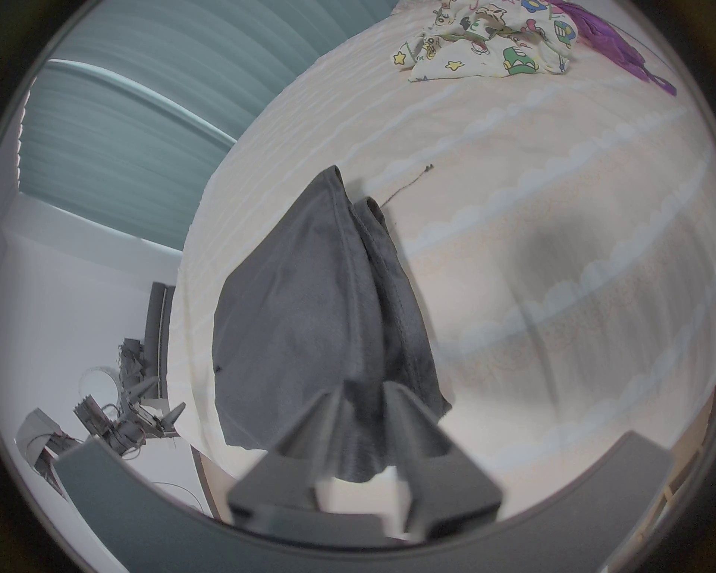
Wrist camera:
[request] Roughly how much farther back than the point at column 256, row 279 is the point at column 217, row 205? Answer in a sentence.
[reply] The camera's distance to the point at column 217, row 205 is greater than its distance to the point at column 256, row 279 by 323 mm.
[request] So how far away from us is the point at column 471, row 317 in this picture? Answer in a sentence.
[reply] Measured from the camera, the point at column 471, row 317 is 107 mm away.
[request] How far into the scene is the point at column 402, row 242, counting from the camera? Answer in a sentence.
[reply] The point at column 402, row 242 appears at a camera distance of 144 mm.
